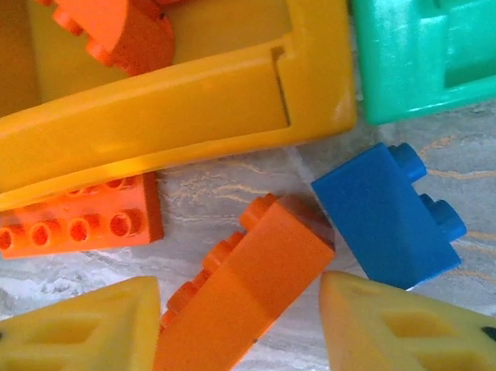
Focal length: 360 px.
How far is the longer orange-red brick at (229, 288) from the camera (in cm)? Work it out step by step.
Real size ~ 2.2 cm
Edges: (204, 267), (272, 324)
Size in the image = sqrt((272 - 204)**2 + (324 - 267)**2) = 89 px
Distance from the camera = focal length * real size / size in the image = 360 * 2.2 / 89 = 8.9 cm
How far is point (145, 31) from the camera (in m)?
0.109
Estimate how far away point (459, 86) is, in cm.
7.5
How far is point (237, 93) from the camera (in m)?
0.082
